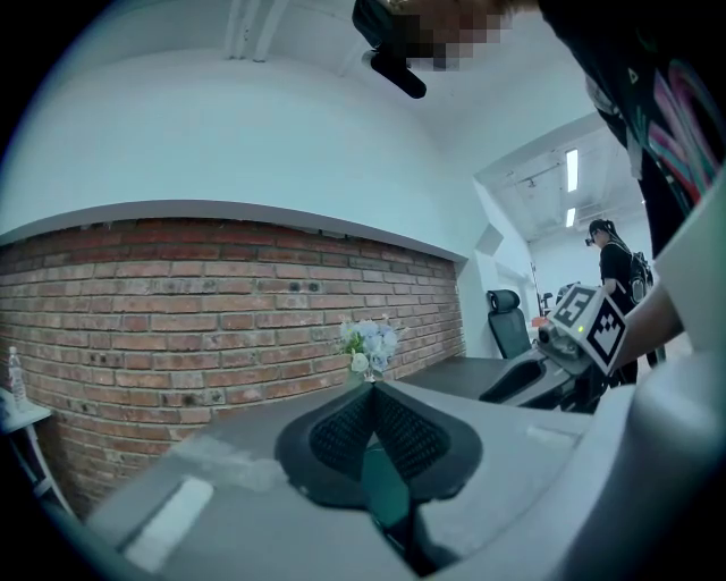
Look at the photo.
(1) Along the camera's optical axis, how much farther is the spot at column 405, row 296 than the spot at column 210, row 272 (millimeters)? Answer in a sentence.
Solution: The depth gap between the spot at column 210, row 272 and the farther spot at column 405, row 296 is 439 millimetres.
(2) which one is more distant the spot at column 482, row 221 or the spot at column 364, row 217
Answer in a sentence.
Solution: Between the spot at column 482, row 221 and the spot at column 364, row 217, the more distant from the lens is the spot at column 482, row 221.
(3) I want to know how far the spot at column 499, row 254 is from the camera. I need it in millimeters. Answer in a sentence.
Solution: Looking through the camera, the spot at column 499, row 254 is about 1466 millimetres away.
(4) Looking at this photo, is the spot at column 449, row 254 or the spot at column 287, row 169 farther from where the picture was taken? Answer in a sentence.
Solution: Between the spot at column 449, row 254 and the spot at column 287, row 169, the one lying at greater depth is the spot at column 449, row 254.
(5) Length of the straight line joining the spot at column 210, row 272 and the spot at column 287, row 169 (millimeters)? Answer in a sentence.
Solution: From the spot at column 210, row 272 to the spot at column 287, row 169 it is 435 millimetres.
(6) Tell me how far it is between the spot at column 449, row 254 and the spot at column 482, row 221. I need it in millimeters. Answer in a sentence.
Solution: The real-world distance between the spot at column 449, row 254 and the spot at column 482, row 221 is approximately 403 millimetres.
